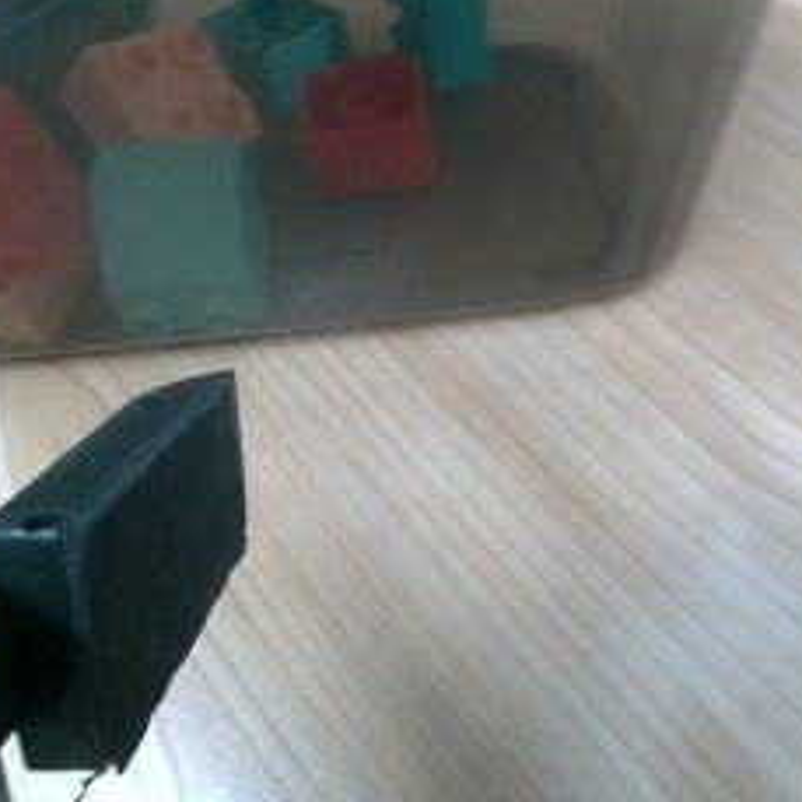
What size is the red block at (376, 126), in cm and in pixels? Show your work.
Physical size ≈ 2.2 cm
Edges: (303, 135), (428, 121)
Apparent size = √((428 - 303)² + (135 - 121)²) = 126 px
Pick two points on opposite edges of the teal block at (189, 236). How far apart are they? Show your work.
Physical size ≈ 3.4 cm
Edges: (99, 245), (266, 229)
Apparent size = √((266 - 99)² + (245 - 229)²) = 168 px
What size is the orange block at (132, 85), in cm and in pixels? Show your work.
Physical size ≈ 2.8 cm
Edges: (61, 88), (232, 83)
Apparent size = √((232 - 61)² + (88 - 83)²) = 171 px
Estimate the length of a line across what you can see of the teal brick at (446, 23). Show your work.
Physical size ≈ 1.5 cm
Edges: (393, 29), (488, 20)
Apparent size = √((488 - 393)² + (29 - 20)²) = 95 px
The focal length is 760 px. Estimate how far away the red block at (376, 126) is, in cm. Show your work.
Distance from the camera = focal length · physical size / apparent size = 760 · 2.2 / 126 = 13.3 cm
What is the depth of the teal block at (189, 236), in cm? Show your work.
Distance from the camera = focal length · physical size / apparent size = 760 · 3.4 / 168 = 15.4 cm
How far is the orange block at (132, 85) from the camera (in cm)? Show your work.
Distance from the camera = focal length · physical size / apparent size = 760 · 2.8 / 171 = 12.4 cm
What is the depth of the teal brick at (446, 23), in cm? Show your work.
Distance from the camera = focal length · physical size / apparent size = 760 · 1.5 / 95 = 12.0 cm
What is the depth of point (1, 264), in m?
0.153
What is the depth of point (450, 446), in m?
0.161
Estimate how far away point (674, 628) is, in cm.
13.4
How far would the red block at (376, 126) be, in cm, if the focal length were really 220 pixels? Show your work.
Distance from the camera = focal length · physical size / apparent size = 220 · 2.2 / 126 = 3.8 cm
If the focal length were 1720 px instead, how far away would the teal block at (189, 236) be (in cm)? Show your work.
Distance from the camera = focal length · physical size / apparent size = 1720 · 3.4 / 168 = 34.8 cm
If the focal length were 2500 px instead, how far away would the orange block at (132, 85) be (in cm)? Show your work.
Distance from the camera = focal length · physical size / apparent size = 2500 · 2.8 / 171 = 40.9 cm
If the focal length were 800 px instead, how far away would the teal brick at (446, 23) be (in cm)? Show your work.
Distance from the camera = focal length · physical size / apparent size = 800 · 1.5 / 95 = 12.6 cm
